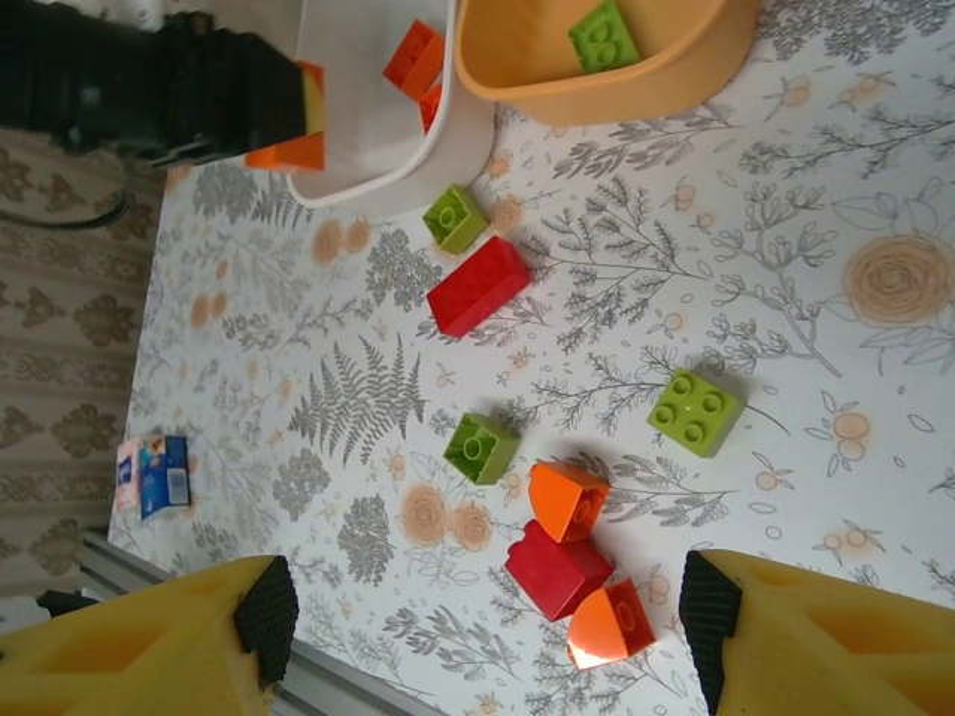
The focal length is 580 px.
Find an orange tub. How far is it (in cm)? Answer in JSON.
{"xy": [515, 55], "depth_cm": 36.9}
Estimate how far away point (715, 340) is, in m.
0.288
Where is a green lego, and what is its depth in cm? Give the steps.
Pixel: (694, 413)
Opposite edges: (663, 392), (727, 433)
Span in the image = sqrt((727 - 663)^2 + (433 - 392)^2) = 76 px
Real span: about 3.4 cm
Distance = focal length * real span / span in the image = 580 * 3.4 / 76 = 25.9 cm
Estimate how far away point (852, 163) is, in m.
0.262
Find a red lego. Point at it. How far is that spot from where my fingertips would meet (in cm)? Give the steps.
Where the fingertips would meet: pixel (489, 579), depth: about 9.3 cm
Red lego: pixel (558, 575), depth: about 28.6 cm
Forward = object depth - fingertip depth = 28.6 - 9.3 = 19.3 cm
Right of the fingertips: about 3.7 cm
Down from the fingertips: about 7.2 cm
Straight-line distance = sqrt(forward^2 + right^2 + down^2) = sqrt(19.3^2 + 3.7^2 + 7.2^2) = 20.9 cm
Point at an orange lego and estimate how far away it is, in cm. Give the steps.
Pixel: (569, 495)
Opposite edges: (528, 487), (597, 516)
Span in the image = sqrt((597 - 528)^2 + (516 - 487)^2) = 75 px
Real span: about 4.1 cm
Distance = focal length * real span / span in the image = 580 * 4.1 / 75 = 31.7 cm
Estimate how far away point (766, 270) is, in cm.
27.9
